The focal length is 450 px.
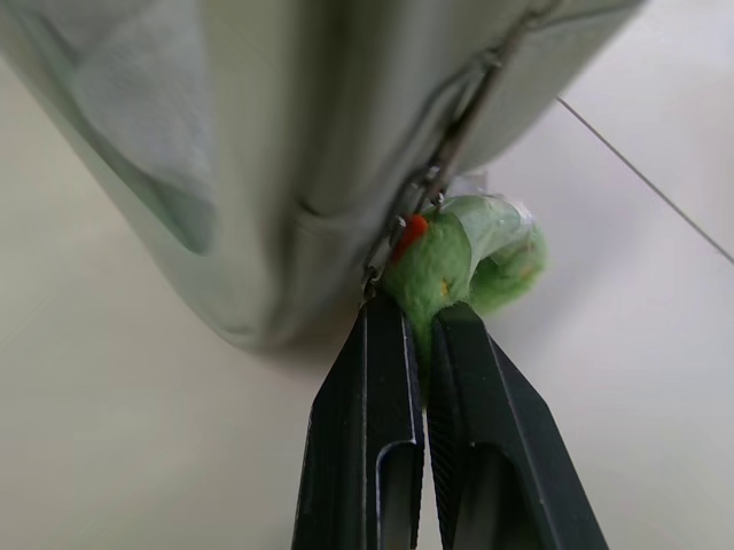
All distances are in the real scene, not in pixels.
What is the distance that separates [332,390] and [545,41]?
0.059 meters

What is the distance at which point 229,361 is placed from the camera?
0.115m

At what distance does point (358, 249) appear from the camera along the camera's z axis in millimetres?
83

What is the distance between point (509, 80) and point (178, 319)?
0.097m

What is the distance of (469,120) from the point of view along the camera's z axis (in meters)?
0.071

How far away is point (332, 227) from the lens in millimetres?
73

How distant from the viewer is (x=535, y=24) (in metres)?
0.062

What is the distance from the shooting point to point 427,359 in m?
0.075

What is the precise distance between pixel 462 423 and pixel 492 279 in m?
0.057

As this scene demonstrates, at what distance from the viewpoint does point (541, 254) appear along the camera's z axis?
111 mm

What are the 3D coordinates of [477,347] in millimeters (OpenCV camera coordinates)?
(18, 11, 70)

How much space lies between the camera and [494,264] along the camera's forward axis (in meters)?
0.110

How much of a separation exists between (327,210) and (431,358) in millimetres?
29

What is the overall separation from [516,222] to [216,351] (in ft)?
0.260

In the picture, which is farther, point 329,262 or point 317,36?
point 329,262

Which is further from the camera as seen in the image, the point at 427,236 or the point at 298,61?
the point at 427,236

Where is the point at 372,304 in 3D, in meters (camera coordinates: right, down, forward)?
(0.002, 0.005, 0.078)

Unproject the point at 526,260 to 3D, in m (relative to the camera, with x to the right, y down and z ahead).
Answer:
(0.040, -0.003, 0.108)

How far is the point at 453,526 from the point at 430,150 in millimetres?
57

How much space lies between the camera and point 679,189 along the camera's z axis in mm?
206

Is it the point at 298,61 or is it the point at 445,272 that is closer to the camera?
the point at 298,61
